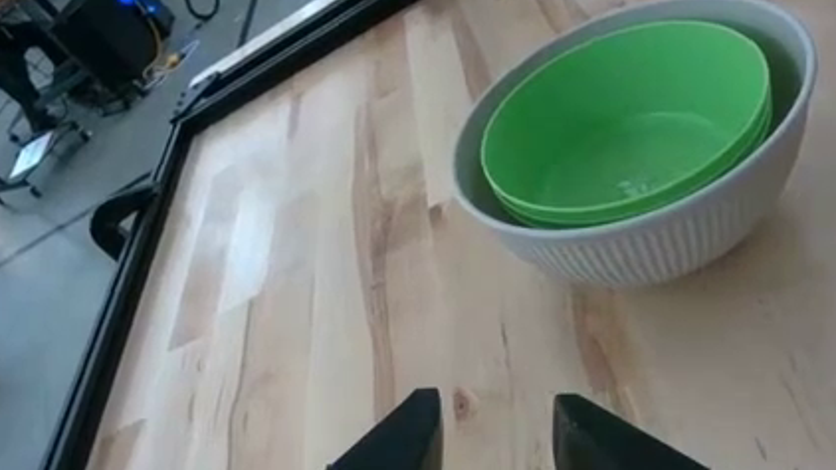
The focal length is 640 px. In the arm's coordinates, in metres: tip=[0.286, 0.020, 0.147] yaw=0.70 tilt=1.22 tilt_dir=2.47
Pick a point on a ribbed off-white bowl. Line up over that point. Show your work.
Ribbed off-white bowl: at (672, 221)
Where the gripper would land: below the image
Gap right in the image ≈ 0.043 m
Gap up in the image ≈ 0.114 m
Image right, in the arm's axes = (cos(yaw), sin(yaw)) = (cos(0.70), sin(0.70)) = (0.765, 0.644)
Image up, in the arm's axes = (-sin(yaw), cos(yaw)) = (-0.644, 0.765)
Move = gap right * image right + gap up * image up = 0.043 * (0.765, 0.644) + 0.114 * (-0.644, 0.765) = (-0.041, 0.115) m
Target = tip + move = (0.286, 0.020) + (-0.041, 0.115) = (0.245, 0.135) m
Distance to move = sqrt((-0.041)^2 + 0.115^2) = 0.122 m
Lined up to begin with (within 0.02 m)? 0.122 >= 0.02, so no
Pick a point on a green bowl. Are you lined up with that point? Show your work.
Green bowl: at (632, 112)
Where the gripper would land: below the image
Gap right in the image ≈ 0.049 m
Gap up in the image ≈ 0.233 m
Image right, in the arm's axes = (cos(yaw), sin(yaw)) = (cos(0.70), sin(0.70)) = (0.765, 0.644)
Image up, in the arm's axes = (-sin(yaw), cos(yaw)) = (-0.644, 0.765)
Move = gap right * image right + gap up * image up = 0.049 * (0.765, 0.644) + 0.233 * (-0.644, 0.765) = (-0.113, 0.210) m
Target = tip + move = (0.286, 0.020) + (-0.113, 0.210) = (0.173, 0.230) m
Distance to move = sqrt((-0.113)^2 + 0.210^2) = 0.238 m
Lined up (within 0.02 m)? 0.238 >= 0.02, so no
